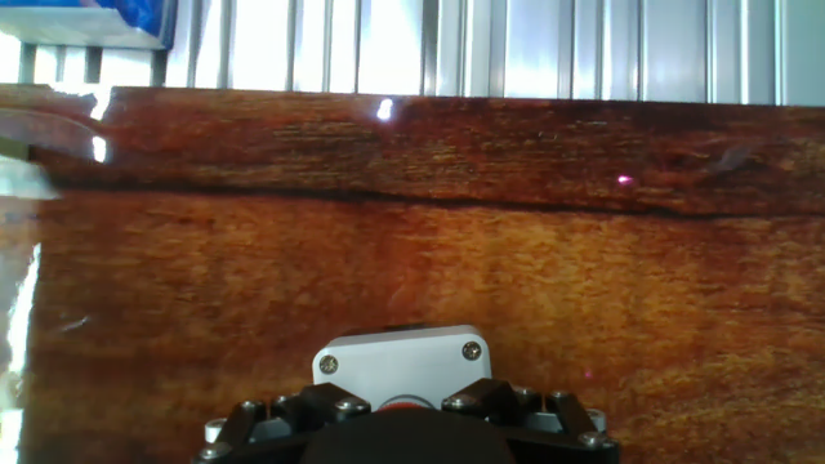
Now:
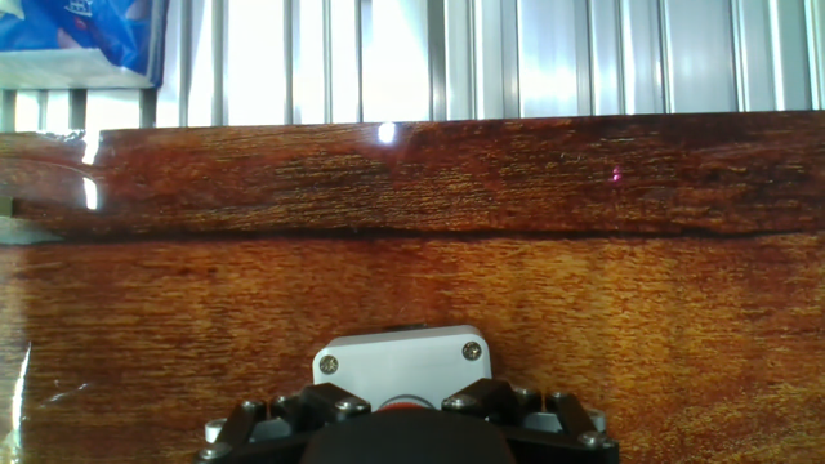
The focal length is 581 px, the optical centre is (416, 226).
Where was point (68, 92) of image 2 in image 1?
[85, 49]
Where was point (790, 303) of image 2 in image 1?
[742, 281]
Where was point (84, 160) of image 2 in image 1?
[96, 113]
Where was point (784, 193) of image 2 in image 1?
[742, 180]
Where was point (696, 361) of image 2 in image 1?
[651, 329]
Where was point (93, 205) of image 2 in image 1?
[102, 155]
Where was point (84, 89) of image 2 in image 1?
[100, 47]
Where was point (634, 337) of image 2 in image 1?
[596, 303]
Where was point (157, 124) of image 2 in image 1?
[167, 84]
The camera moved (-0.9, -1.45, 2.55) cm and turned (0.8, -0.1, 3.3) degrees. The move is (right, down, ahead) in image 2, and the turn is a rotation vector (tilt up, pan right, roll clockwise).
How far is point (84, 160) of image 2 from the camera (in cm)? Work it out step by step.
Match in image 1: (96, 113)
Lens distortion: small
Corrected for the turn = (96, 113) rotated by (-0.8, 0.1, -3.3) degrees = (92, 140)
Shift in y = 140 - 160 = -20 px
Pixels from centre = 140 - 226 = -86 px
Depth = (focal length · move down - pixels from centre · move ahead) / shift = (581 · (-1.45) - (-86) · 2.55) / (-20) = (-842.45 - (-219.3)) / (-20) = -623.15 / (-20) = 31.2 cm
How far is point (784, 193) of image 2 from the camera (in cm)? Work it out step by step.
Match in image 1: (742, 180)
Lens distortion: small
Corrected for the turn = (742, 180) rotated by (-0.8, 0.1, -3.3) degrees = (740, 169)
Shift in x = 740 - 784 = -44 px
Pixels from centre = 740 - 416 = 324 px
Depth = (focal length · move right - pixels from centre · move ahead) / shift = (581 · (-0.9) - 324 · 2.55) / (-44) = (-522.9 - 826.2) / (-44) = -1349.1 / (-44) = 30.7 cm
